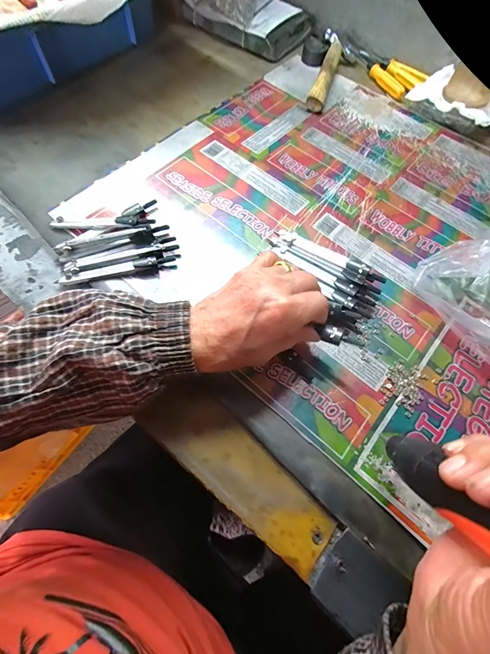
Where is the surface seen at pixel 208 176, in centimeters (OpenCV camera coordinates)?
(-4.4, -18.3, 38.2)

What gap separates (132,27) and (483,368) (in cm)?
63.2

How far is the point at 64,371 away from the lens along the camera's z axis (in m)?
0.20

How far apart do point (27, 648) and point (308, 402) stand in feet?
0.79

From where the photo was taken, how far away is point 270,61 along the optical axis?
0.49 m

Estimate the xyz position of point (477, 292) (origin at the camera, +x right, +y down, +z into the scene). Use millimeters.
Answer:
(241, -36, 325)

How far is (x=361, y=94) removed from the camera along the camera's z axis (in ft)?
1.52

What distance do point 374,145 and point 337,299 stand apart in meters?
0.26

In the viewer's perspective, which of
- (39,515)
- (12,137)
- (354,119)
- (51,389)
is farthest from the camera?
(354,119)

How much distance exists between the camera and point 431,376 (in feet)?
0.95

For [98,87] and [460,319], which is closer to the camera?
[460,319]

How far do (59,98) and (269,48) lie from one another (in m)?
0.31

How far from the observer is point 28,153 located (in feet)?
1.26

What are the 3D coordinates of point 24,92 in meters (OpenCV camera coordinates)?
(-0.295, -0.312, 0.420)

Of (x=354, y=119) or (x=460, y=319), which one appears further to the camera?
(x=354, y=119)

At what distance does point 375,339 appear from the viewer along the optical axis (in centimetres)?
30.2

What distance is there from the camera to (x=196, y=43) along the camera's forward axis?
496 millimetres

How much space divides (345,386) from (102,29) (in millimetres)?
510

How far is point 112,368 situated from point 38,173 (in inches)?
12.31

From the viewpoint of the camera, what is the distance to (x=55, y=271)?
31.8cm

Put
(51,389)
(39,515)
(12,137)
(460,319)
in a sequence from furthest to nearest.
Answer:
(12,137), (39,515), (460,319), (51,389)

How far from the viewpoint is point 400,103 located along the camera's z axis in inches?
17.88

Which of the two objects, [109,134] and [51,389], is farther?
[109,134]
